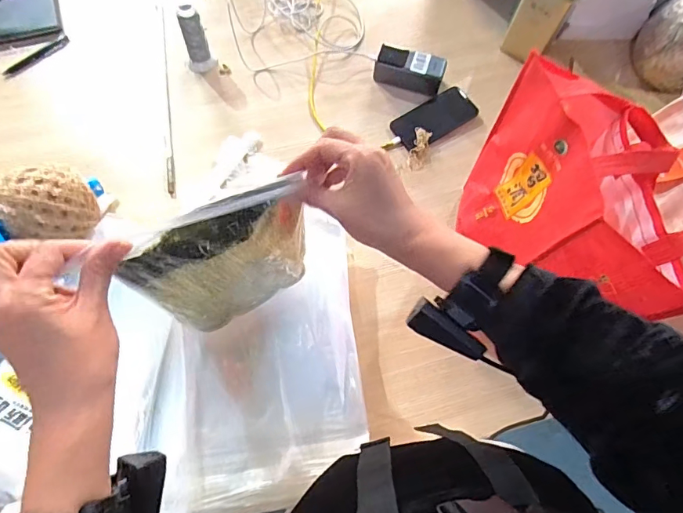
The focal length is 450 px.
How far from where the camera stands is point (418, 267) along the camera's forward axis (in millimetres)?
389

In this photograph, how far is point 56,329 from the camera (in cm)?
29.5

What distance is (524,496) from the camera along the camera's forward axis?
35.4cm

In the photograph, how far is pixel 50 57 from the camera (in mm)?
879

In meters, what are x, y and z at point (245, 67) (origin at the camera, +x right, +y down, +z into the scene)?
(-0.187, -0.369, 0.884)

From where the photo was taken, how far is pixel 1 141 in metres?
0.812

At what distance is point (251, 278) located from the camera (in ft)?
1.557

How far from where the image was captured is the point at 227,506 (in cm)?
55.2

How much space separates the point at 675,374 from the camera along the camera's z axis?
29.6 cm

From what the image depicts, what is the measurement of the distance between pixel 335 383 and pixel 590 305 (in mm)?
368

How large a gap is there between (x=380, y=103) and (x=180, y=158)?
38.3 centimetres

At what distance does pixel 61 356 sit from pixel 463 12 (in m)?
1.016

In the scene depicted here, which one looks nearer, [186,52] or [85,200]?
[85,200]

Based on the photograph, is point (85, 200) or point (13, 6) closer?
point (85, 200)

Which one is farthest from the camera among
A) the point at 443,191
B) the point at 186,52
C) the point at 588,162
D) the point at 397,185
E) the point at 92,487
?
the point at 186,52

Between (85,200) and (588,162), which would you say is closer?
(588,162)

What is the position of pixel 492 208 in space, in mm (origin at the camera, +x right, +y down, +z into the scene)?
(223, -71, 671)

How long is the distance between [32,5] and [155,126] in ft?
1.264

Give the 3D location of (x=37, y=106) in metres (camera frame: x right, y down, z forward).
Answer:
(-0.568, -0.280, 0.847)

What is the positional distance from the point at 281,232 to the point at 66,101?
2.176 feet

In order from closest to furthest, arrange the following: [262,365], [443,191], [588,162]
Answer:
[588,162] < [262,365] < [443,191]

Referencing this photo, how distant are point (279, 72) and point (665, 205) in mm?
689

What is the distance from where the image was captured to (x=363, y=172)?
1.241 ft
